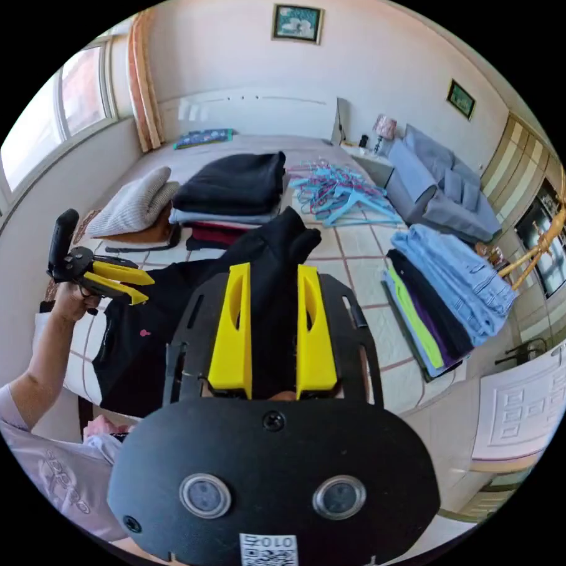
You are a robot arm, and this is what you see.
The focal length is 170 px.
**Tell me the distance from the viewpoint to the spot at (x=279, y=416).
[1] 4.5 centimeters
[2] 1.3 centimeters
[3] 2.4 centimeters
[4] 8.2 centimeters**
[1] 4.5 centimeters

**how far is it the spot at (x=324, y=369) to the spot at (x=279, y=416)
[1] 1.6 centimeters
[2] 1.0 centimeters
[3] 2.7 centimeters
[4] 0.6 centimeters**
[3] 2.7 centimeters

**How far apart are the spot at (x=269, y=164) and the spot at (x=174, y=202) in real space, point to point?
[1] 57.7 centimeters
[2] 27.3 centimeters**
[2] 27.3 centimeters

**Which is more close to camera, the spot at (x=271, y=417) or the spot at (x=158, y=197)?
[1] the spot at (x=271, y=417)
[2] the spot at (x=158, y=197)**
[1] the spot at (x=271, y=417)

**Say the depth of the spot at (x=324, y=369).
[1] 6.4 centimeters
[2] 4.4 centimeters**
[1] 6.4 centimeters

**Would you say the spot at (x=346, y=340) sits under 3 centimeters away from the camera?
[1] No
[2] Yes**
[1] No

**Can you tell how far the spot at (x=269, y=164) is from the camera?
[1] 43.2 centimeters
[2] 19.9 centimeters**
[1] 43.2 centimeters

